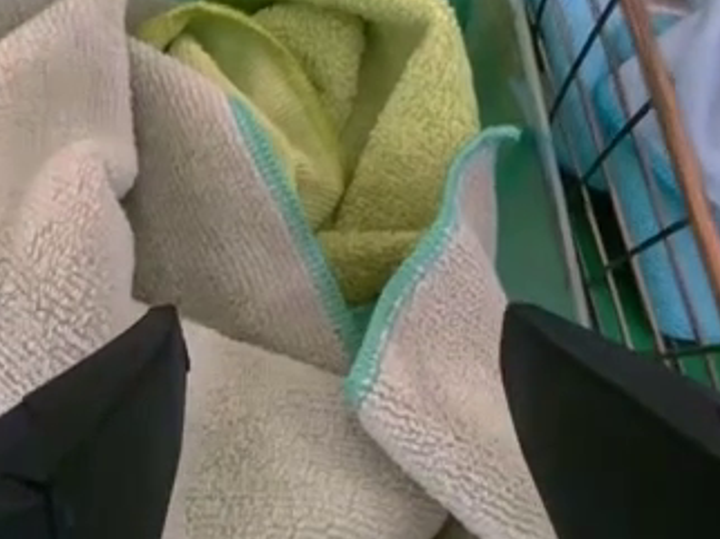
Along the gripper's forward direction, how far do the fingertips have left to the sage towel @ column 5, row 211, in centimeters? 4.9 cm in the pointing direction.
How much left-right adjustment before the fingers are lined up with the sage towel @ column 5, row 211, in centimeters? 6.7 cm left to line up with the sage towel @ column 5, row 211.
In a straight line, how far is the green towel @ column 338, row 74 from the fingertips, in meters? Around 0.159 m to the green towel @ column 338, row 74.
